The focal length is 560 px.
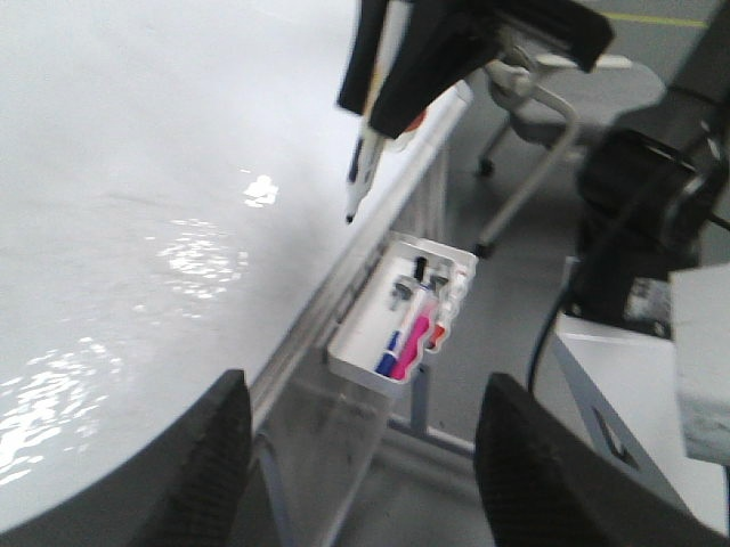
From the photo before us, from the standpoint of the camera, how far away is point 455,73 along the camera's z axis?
270mm

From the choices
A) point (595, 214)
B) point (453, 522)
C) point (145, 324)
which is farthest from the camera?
point (453, 522)

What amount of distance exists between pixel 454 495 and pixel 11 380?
1143 mm

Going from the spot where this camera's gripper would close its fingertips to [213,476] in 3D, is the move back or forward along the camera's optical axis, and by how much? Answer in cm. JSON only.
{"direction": "back", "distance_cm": 2.9}

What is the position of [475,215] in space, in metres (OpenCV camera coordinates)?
(0.383, -0.122, 1.974)

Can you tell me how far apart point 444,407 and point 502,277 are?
0.524 meters

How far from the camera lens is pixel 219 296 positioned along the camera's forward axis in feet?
1.162

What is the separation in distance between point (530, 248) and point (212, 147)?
63.49 inches

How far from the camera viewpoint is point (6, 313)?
0.272 meters

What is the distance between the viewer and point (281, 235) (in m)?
0.407

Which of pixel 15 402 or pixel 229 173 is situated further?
pixel 229 173

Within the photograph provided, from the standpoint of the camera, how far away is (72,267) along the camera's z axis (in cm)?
29.9

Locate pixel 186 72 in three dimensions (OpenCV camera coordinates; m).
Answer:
(-0.125, -0.124, 0.394)

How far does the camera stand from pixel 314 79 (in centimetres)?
49.2

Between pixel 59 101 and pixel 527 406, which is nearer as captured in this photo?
pixel 527 406

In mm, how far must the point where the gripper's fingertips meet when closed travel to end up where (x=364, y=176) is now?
202

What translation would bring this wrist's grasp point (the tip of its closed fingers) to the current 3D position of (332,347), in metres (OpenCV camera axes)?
(-0.033, 0.064, 0.450)

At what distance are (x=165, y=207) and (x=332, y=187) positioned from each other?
0.496ft

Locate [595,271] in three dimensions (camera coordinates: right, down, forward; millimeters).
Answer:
(205, 19, 505)

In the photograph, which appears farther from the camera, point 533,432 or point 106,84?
point 106,84

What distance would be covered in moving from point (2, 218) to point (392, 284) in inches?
17.02

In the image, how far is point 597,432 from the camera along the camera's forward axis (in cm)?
53.0

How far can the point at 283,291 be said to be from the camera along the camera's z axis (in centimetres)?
39.1

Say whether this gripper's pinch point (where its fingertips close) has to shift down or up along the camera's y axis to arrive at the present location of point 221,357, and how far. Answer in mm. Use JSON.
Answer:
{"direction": "down", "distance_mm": 32}

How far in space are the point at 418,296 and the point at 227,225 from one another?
30.9 cm

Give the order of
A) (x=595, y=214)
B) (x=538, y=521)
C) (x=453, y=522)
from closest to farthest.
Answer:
(x=538, y=521)
(x=595, y=214)
(x=453, y=522)

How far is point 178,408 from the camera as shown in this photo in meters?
0.313
